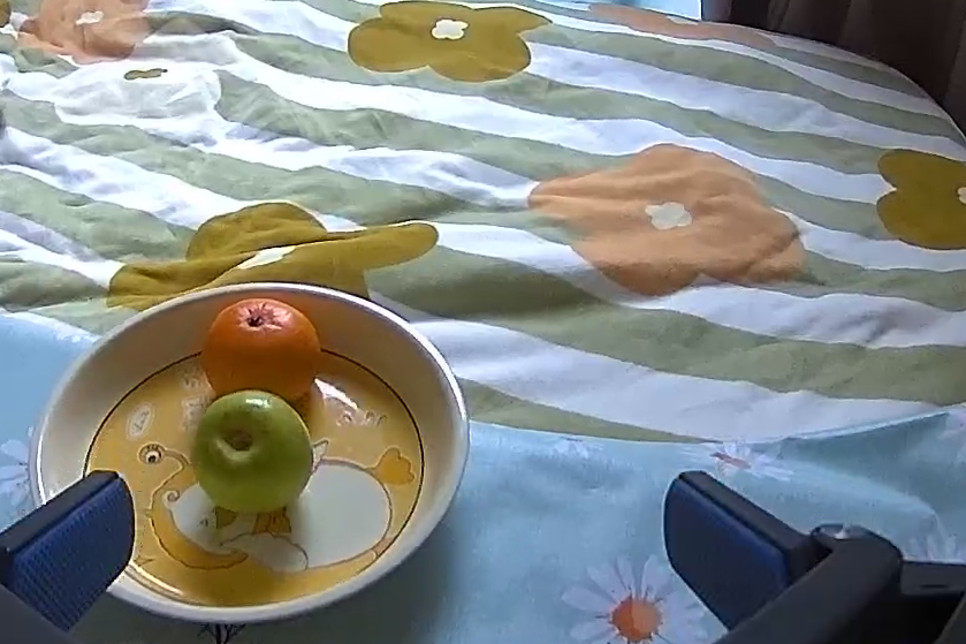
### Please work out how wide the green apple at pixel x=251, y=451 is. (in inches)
~2.0 in

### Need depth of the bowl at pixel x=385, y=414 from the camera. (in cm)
~41.7 cm

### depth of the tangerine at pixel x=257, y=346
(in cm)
~39.8 cm

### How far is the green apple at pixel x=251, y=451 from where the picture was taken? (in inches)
~13.6 in

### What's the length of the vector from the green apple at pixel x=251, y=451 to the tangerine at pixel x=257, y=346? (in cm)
~6.6 cm

